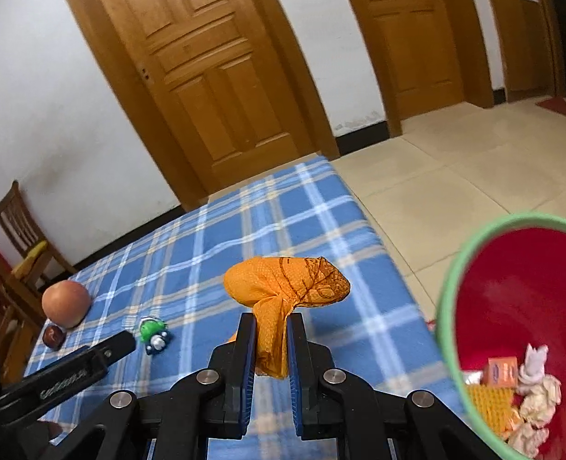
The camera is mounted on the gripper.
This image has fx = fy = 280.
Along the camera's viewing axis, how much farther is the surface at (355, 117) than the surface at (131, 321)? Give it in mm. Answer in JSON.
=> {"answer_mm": 1242}
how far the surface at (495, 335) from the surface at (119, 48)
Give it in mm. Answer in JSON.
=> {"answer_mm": 1922}
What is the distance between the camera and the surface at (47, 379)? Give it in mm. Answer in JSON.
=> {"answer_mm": 96}
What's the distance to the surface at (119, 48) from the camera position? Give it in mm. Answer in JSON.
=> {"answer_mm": 1187}
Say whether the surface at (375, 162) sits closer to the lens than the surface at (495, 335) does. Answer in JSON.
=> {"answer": false}
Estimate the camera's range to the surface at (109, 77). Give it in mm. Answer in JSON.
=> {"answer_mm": 1133}
